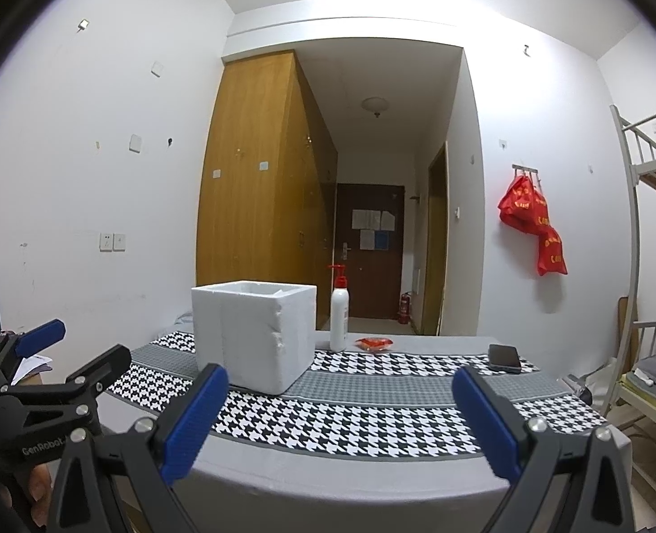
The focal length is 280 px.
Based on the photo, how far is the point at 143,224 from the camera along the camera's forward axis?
125.3cm

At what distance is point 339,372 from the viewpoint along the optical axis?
1.636ft

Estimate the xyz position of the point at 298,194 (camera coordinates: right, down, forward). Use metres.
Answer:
(-0.245, -0.596, 2.209)

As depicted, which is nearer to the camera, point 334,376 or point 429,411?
point 429,411

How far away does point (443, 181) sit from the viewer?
2680 millimetres

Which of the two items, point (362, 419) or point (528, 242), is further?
point (528, 242)

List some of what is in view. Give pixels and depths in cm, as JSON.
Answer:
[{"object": "dark phone", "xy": [504, 358], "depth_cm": 50.6}, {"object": "white foam box", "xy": [254, 337], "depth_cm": 40.1}, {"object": "small red soft packet", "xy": [374, 344], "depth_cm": 61.4}, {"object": "houndstooth cloth", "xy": [339, 418], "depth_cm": 34.3}]

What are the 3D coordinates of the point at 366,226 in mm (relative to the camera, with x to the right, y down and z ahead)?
(574, -609, 4126)

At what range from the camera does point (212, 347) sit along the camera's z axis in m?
0.422

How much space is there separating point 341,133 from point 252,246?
247.2cm

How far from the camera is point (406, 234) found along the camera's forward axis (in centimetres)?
402.4

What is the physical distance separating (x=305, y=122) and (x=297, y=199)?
73.0 centimetres

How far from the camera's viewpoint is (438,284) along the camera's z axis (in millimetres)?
2894

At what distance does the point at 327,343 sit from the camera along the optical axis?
67.4cm

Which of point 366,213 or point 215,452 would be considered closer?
point 215,452

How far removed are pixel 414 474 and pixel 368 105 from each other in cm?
301.5

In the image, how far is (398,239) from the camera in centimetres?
405.0

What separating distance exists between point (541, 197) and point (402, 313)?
9.327ft
